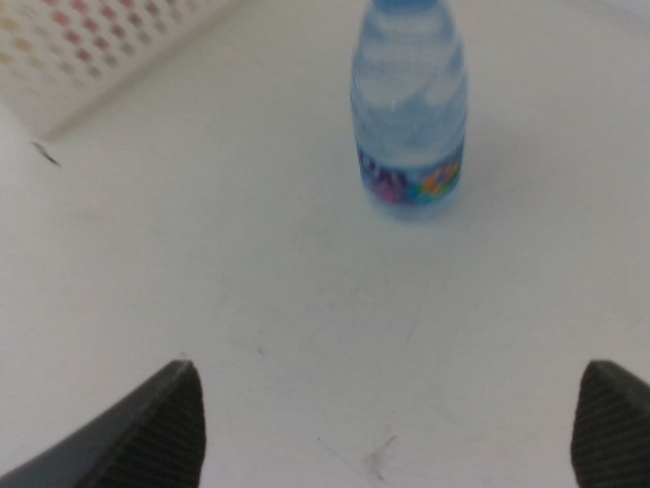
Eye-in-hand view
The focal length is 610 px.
How much do the fingers need to go left or right to get in line with the bottle (cm)?

Right by 2.4 centimetres

my fingertips and the white perforated basket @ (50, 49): how far apart (cm)?

38.8 centimetres

Ignoring left-right and up-down, how far ahead of the fingers along the gripper's axis is the bottle (cm)?

21.4 centimetres

